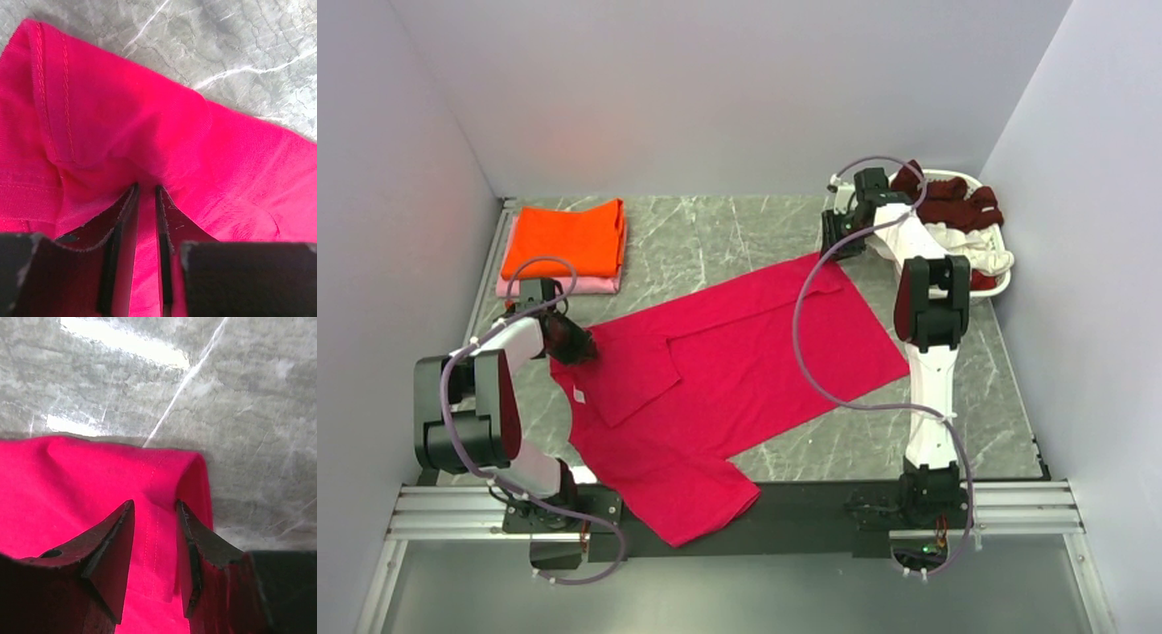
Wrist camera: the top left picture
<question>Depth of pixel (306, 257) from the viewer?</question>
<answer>3.2 cm</answer>
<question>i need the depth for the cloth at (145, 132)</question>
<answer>12.9 cm</answer>
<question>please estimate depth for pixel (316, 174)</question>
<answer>21.4 cm</answer>
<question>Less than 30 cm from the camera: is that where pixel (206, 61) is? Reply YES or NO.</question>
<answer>YES</answer>
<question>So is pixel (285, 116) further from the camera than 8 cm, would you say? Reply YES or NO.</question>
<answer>YES</answer>
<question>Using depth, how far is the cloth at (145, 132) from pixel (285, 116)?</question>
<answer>9.6 cm</answer>
